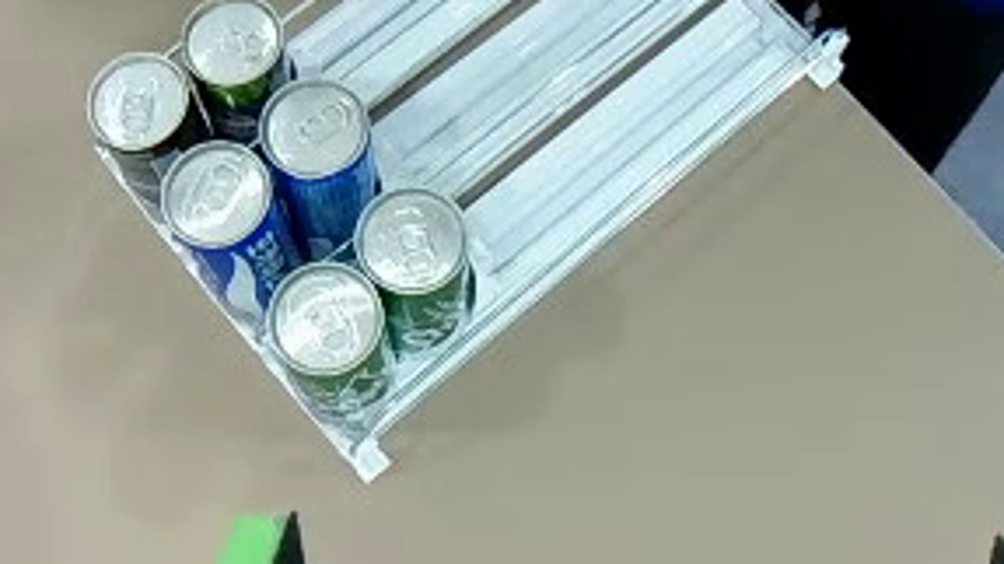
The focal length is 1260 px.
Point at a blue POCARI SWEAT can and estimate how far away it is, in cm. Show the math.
Location: (218, 204)
Edge pixels: (194, 252), (271, 197)
Size in pixels = √((271 − 194)² + (252 − 197)²) = 95 px
True size ≈ 4.4 cm
Depth = focal length × true size / size in pixels = 1260 × 4.4 / 95 = 58.4 cm
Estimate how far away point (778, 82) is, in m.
0.761
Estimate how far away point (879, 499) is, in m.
0.686
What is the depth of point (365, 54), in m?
0.737
